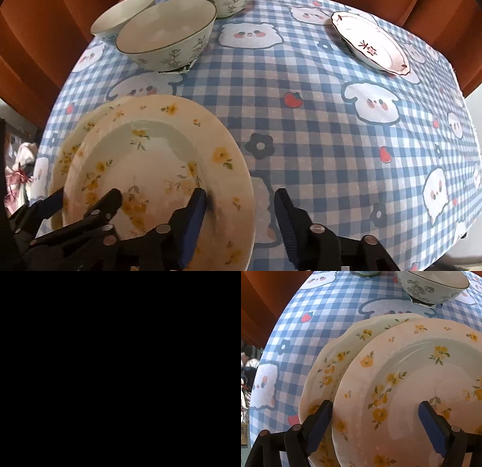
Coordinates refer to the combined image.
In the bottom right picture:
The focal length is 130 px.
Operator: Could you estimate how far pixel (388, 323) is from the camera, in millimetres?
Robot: 132
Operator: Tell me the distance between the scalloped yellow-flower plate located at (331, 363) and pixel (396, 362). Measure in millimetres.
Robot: 64
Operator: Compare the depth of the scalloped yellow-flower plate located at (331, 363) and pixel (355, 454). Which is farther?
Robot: scalloped yellow-flower plate located at (331, 363)
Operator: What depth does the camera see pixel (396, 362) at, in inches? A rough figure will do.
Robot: 4
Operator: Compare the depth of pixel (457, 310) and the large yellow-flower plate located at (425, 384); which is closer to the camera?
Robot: large yellow-flower plate located at (425, 384)
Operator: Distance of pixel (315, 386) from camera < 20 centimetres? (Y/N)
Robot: Y.
